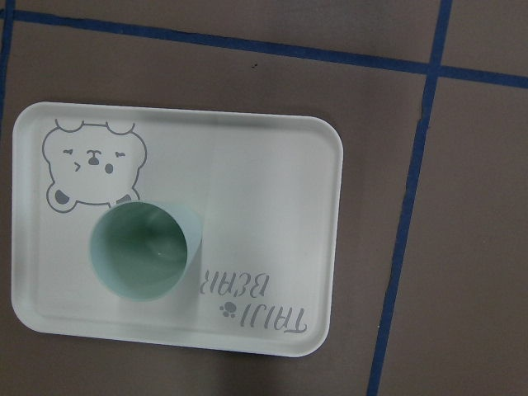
Tell me the width of the tray in the real world. (Unit: centimetres) Looks like 31.0cm.
Tell me how far into the scene the tray sits, measured from the camera. (Unit: centimetres) Maybe 35.5cm.
